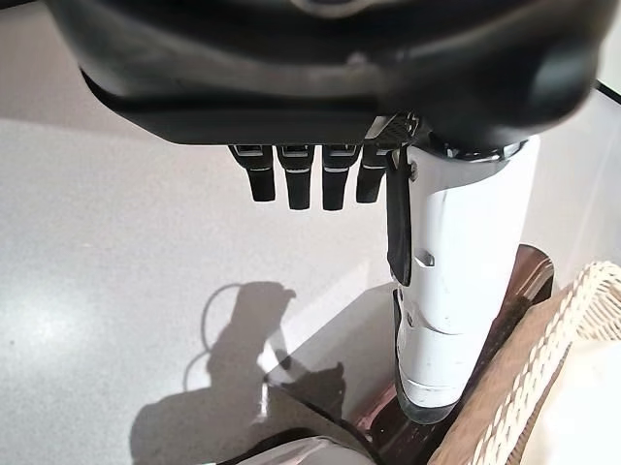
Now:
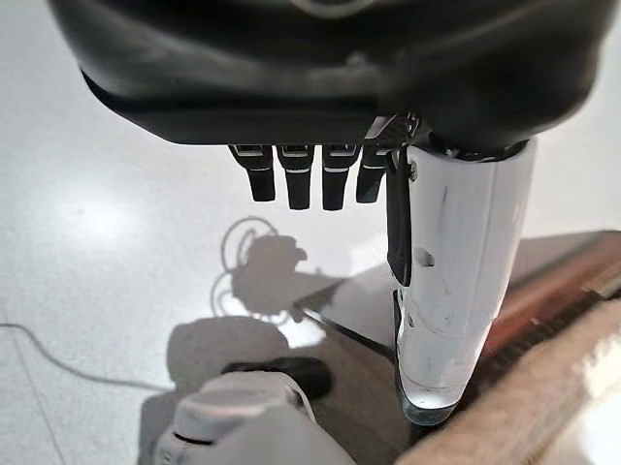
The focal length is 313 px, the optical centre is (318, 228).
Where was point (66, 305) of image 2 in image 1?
out of view
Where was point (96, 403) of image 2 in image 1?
out of view
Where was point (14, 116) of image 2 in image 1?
out of view
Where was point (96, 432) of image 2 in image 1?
out of view
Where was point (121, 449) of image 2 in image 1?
out of view
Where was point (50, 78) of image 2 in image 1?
out of view
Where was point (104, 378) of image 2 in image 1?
out of view
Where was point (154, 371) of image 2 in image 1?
out of view
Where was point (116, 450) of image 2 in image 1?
out of view
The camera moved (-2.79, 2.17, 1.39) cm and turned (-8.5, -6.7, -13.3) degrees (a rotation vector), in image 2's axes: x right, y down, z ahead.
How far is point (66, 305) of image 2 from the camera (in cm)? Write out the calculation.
In image 1: out of view, so can't triangulate
Estimated depth ≈ 47.2 cm
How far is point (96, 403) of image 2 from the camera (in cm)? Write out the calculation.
In image 1: out of view, so can't triangulate
Estimated depth ≈ 45.0 cm
